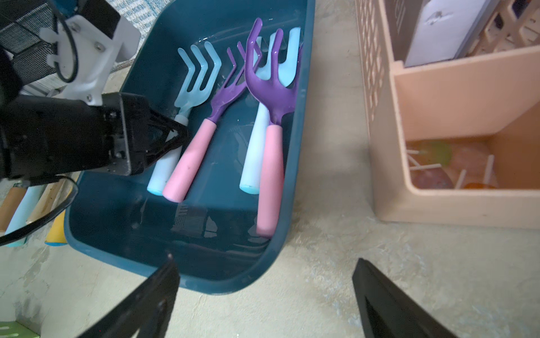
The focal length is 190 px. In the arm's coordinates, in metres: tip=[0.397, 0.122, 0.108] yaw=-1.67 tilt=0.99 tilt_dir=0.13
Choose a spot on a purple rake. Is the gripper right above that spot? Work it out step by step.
Purple rake: at (222, 96)
Going straight down, the gripper lands at: (299, 276)
Gap right in the picture ≈ -0.091 m
Gap up in the picture ≈ 0.212 m
Picture right, in the arm's axes = (cos(yaw), sin(yaw)) = (cos(-1.67), sin(-1.67)) = (-0.099, -0.995)
Picture up, in the arm's axes = (-sin(yaw), cos(yaw)) = (0.995, -0.099)
Move = gap right · picture right + gap up · picture up = -0.091 · (-0.099, -0.995) + 0.212 · (0.995, -0.099) = (0.220, 0.070) m
Goal = tip + move = (0.397, 0.122) + (0.220, 0.070) = (0.617, 0.192) m
Distance to move = √(0.220² + 0.070²) = 0.231 m
Lined up (within 0.02 m)? 0.231 ≥ 0.02, so no
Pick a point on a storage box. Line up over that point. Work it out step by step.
Storage box: at (96, 234)
Going straight down, the gripper lands at: (299, 276)
Gap right in the picture ≈ -0.204 m
Gap up in the picture ≈ 0.034 m
Picture right, in the arm's axes = (cos(yaw), sin(yaw)) = (cos(-1.67), sin(-1.67)) = (-0.099, -0.995)
Picture up, in the arm's axes = (-sin(yaw), cos(yaw)) = (0.995, -0.099)
Move = gap right · picture right + gap up · picture up = -0.204 · (-0.099, -0.995) + 0.034 · (0.995, -0.099) = (0.054, 0.200) m
Goal = tip + move = (0.397, 0.122) + (0.054, 0.200) = (0.451, 0.322) m
Distance to move = √(0.054² + 0.200²) = 0.207 m
Lined up before moving (within 0.02 m)? 0.207 ≥ 0.02, so no
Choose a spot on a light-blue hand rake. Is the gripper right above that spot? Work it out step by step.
Light-blue hand rake: at (198, 76)
Going straight down, the gripper lands at: (299, 276)
Gap right in the picture ≈ -0.142 m
Gap up in the picture ≈ 0.266 m
Picture right, in the arm's axes = (cos(yaw), sin(yaw)) = (cos(-1.67), sin(-1.67)) = (-0.099, -0.995)
Picture up, in the arm's axes = (-sin(yaw), cos(yaw)) = (0.995, -0.099)
Move = gap right · picture right + gap up · picture up = -0.142 · (-0.099, -0.995) + 0.266 · (0.995, -0.099) = (0.279, 0.115) m
Goal = tip + move = (0.397, 0.122) + (0.279, 0.115) = (0.676, 0.237) m
Distance to move = √(0.279² + 0.115²) = 0.302 m
Lined up (within 0.02 m)? 0.302 ≥ 0.02, so no
